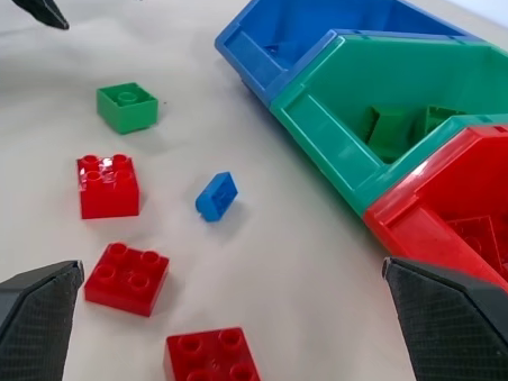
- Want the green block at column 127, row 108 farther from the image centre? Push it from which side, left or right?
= right
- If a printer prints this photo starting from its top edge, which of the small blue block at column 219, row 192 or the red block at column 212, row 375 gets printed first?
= the small blue block
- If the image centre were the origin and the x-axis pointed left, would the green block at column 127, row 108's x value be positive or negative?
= positive
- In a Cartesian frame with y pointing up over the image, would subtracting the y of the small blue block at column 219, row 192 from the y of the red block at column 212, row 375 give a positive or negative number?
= negative
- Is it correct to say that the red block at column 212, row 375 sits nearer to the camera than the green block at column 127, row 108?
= yes
